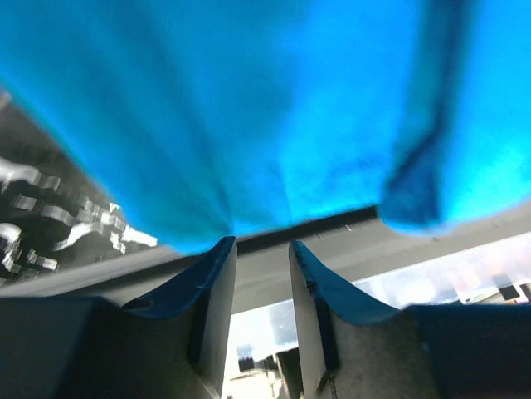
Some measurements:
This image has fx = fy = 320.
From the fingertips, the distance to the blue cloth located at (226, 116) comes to 7.3 cm.
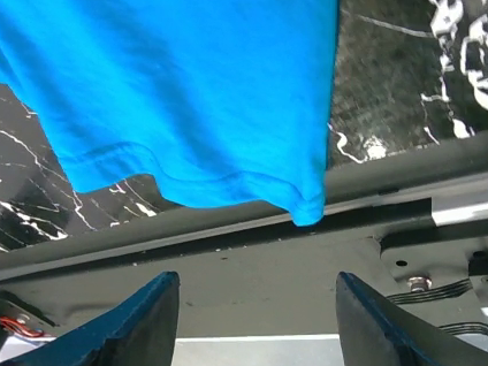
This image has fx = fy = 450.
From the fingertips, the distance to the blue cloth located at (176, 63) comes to 9.8 cm.
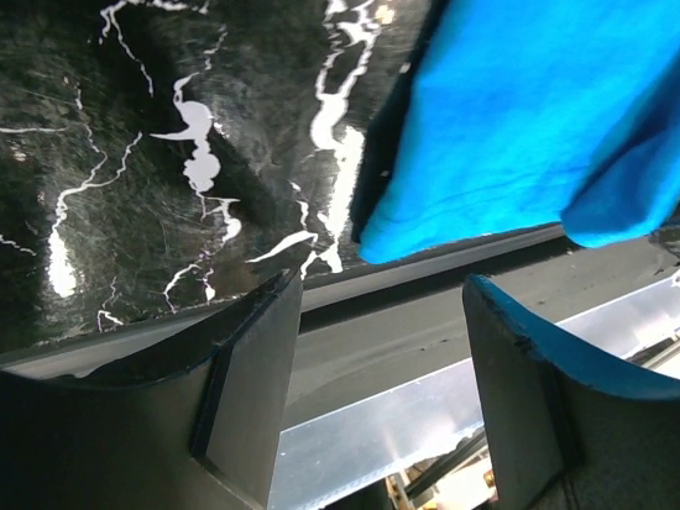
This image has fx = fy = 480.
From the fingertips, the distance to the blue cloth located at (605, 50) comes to 9.6 cm.
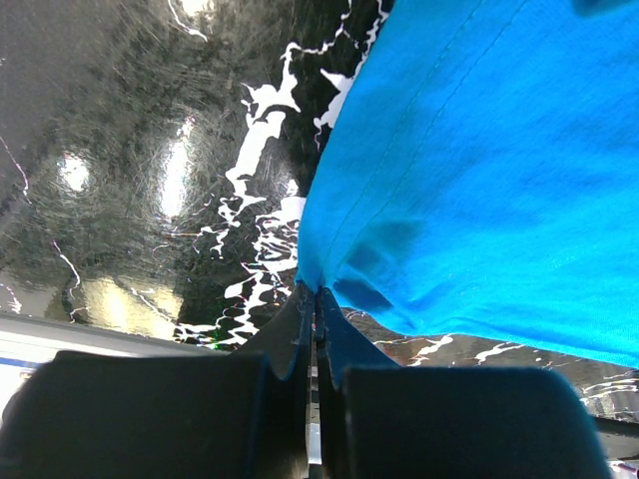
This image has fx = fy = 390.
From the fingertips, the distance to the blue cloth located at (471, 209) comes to 6.6 cm.
